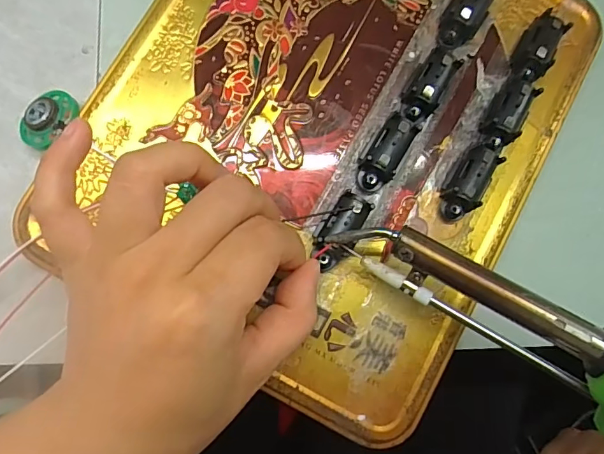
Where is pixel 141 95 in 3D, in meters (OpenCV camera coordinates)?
(-0.070, -0.058, 0.208)

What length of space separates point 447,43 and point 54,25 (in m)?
0.183

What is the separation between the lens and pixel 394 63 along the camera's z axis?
0.221 m

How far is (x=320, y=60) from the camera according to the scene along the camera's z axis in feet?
0.712

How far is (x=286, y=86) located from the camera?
0.214 metres

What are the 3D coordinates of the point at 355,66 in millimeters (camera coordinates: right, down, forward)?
(24, -74, 218)

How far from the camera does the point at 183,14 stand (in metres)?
0.214

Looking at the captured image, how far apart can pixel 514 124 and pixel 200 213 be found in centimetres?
14.7

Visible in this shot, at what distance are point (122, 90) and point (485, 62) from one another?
16.7 cm

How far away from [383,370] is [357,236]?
0.200ft

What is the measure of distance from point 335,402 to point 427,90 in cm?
13.9

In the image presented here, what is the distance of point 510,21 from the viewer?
0.755 ft

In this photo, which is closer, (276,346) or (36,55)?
(276,346)

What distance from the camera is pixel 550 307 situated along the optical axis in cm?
16.8

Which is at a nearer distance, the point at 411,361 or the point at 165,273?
the point at 165,273

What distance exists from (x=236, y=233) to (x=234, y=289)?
0.060 feet

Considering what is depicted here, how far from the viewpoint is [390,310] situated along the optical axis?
208 mm

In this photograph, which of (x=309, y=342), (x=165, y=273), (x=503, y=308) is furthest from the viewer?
(x=309, y=342)

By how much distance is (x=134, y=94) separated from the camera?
208 millimetres

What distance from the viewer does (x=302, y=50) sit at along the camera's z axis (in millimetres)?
217

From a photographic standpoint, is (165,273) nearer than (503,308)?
Yes

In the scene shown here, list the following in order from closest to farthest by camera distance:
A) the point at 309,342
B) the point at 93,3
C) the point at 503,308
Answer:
the point at 503,308 → the point at 309,342 → the point at 93,3

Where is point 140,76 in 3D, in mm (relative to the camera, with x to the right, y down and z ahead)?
(-71, -66, 209)
